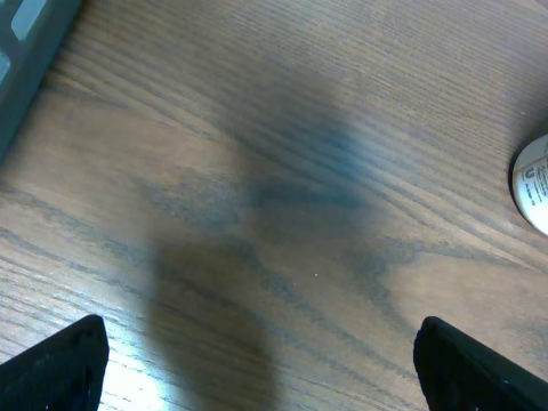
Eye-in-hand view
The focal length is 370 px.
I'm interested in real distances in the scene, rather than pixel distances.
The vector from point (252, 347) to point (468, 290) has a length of thirteen centimetres.
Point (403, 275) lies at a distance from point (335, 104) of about ten centimetres.
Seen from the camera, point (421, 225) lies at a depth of twenty-two centimetres.
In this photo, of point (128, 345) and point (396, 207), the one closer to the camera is point (128, 345).
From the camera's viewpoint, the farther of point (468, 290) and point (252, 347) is point (468, 290).
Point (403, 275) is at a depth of twenty-one centimetres.
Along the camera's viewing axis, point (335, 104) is twenty-two centimetres out.
